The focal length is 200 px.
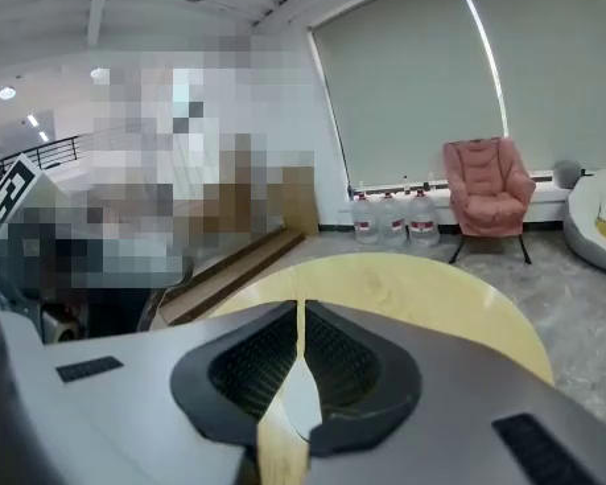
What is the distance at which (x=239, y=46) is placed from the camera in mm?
1973

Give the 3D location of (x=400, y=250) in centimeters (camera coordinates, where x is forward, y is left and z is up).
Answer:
(175.8, -89.9, -9.2)

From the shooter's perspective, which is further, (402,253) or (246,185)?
(246,185)

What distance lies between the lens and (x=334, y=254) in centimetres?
198.5

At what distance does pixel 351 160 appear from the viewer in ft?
6.94

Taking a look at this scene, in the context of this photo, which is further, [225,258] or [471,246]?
[225,258]

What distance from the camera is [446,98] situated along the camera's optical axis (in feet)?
4.14

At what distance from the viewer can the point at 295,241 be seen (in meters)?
2.45

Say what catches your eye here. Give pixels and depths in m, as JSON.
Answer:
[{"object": "table", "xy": [433, 284], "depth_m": 0.350}, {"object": "pink armchair", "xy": [486, 181], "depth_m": 1.218}]

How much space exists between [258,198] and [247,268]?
1.32m

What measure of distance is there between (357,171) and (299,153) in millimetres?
759

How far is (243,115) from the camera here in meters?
2.53

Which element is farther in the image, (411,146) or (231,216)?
(231,216)

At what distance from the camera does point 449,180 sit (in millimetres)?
1293

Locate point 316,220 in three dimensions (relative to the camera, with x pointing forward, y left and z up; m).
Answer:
(2.528, -0.169, 0.283)

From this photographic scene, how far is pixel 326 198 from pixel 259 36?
2.40 m

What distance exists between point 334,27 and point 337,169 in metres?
1.69

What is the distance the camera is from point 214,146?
2732mm
